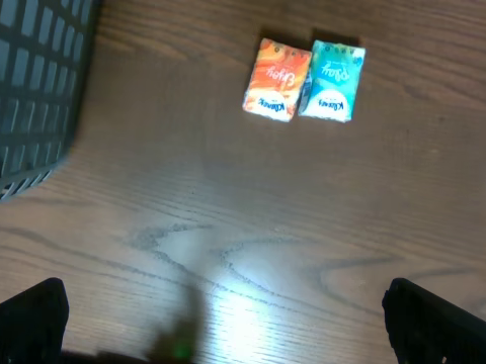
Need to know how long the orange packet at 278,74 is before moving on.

0.073 m

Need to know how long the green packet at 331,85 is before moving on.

0.073 m

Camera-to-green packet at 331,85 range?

0.328 m

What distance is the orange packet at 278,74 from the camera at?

0.335 m

